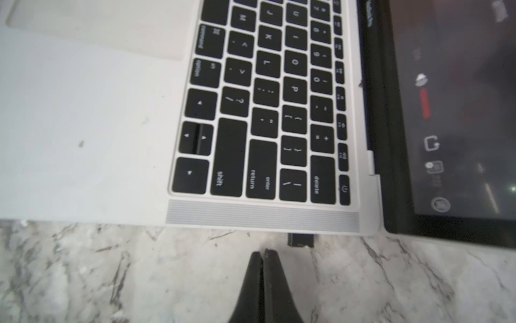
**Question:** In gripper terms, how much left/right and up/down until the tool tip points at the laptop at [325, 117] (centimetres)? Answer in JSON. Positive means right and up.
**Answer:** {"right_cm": 4.0, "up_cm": 6.0}

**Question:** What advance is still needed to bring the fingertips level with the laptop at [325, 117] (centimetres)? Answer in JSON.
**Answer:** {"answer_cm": 5.0}

